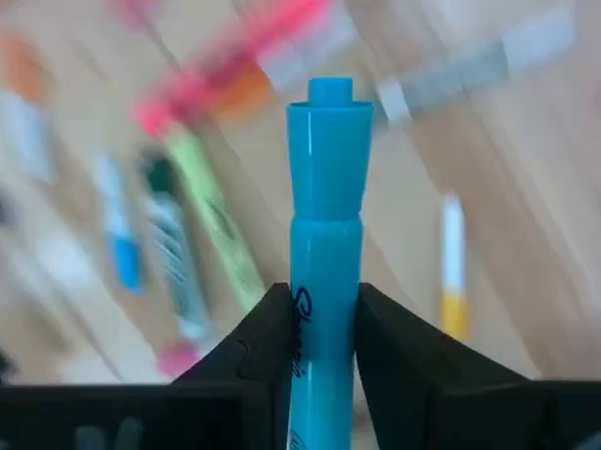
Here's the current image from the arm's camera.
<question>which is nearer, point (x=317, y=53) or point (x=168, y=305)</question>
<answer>Point (x=317, y=53)</answer>
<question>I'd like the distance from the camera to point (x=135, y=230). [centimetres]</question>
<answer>About 26.3cm</answer>
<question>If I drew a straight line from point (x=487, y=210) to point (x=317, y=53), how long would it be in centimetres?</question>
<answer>About 12.4cm</answer>
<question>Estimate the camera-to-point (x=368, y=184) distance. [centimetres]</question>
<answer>About 23.0cm</answer>
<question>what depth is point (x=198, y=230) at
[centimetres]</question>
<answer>About 25.5cm</answer>
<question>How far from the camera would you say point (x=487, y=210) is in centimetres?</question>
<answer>About 22.3cm</answer>
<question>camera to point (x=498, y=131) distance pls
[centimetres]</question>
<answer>About 21.2cm</answer>
